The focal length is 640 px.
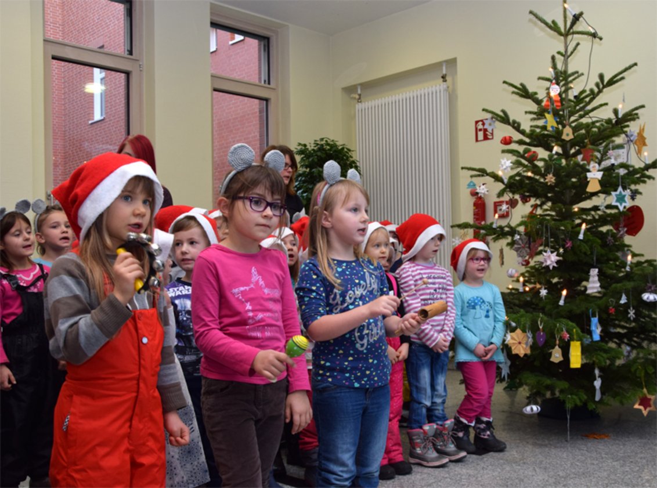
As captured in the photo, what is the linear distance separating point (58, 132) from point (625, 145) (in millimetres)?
4744

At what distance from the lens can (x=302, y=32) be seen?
7.64 m

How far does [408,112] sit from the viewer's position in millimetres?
7270

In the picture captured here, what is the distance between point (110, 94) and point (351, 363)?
4.94 metres

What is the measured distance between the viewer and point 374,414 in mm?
2203

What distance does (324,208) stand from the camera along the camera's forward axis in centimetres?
235

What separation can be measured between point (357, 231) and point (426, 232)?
148 cm

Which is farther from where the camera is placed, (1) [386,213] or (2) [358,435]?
(1) [386,213]

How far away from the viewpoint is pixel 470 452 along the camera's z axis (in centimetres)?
360

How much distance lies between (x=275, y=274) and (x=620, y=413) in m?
3.37

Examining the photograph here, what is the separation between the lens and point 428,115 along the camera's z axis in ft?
23.2

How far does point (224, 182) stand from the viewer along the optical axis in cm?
210

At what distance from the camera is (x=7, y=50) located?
516 centimetres

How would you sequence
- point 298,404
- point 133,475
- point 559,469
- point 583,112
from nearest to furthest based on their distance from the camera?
point 133,475, point 298,404, point 559,469, point 583,112

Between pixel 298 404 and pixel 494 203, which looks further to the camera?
pixel 494 203

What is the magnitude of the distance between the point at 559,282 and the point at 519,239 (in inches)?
15.9

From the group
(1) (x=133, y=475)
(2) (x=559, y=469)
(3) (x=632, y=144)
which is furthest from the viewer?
(3) (x=632, y=144)

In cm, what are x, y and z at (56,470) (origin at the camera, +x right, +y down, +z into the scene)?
(-69, 57, 163)

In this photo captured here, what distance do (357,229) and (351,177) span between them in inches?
11.8

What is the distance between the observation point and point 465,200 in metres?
6.68

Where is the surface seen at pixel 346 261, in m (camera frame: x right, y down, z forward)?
(0.07, 0.06, 2.31)

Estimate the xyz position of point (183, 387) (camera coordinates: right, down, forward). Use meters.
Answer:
(-0.48, 0.48, 2.14)

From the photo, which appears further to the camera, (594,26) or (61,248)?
(594,26)
